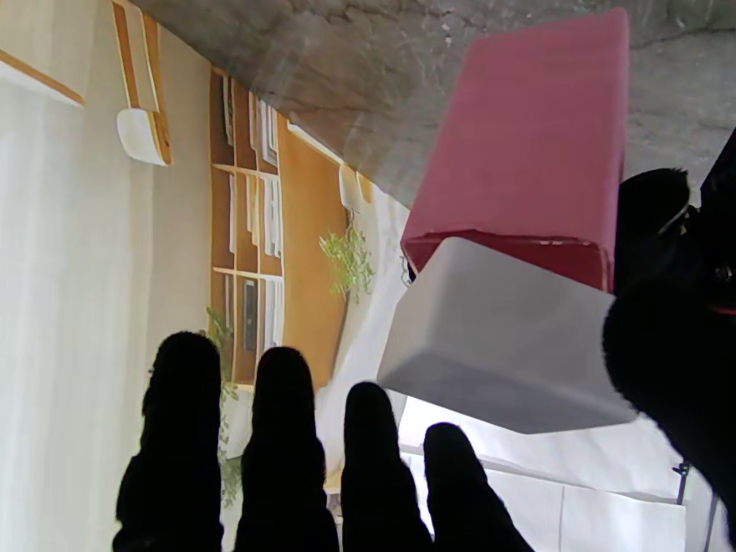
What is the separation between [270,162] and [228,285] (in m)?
0.178

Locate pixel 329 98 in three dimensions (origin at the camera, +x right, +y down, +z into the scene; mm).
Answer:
(-43, -206, 537)

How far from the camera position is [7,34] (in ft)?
1.096

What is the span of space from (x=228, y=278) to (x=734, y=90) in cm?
48.1

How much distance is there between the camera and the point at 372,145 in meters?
0.657

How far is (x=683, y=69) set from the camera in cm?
33.6

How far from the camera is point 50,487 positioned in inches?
12.41

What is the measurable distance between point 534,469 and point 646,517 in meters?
0.416

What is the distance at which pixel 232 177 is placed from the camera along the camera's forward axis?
51.1cm

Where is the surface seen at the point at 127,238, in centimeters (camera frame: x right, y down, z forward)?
(-19.7, -3.0, 38.9)

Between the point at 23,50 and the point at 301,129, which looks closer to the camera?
the point at 23,50

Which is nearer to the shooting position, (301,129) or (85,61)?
(85,61)

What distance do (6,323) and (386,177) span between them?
0.598 m

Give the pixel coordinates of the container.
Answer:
(534, 148)

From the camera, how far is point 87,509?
0.335 metres

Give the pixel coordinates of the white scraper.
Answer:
[499,348]

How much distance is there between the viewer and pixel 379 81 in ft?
1.540

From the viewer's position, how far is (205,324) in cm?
44.6

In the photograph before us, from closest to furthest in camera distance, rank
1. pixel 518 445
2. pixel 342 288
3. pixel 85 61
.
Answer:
pixel 85 61 → pixel 342 288 → pixel 518 445
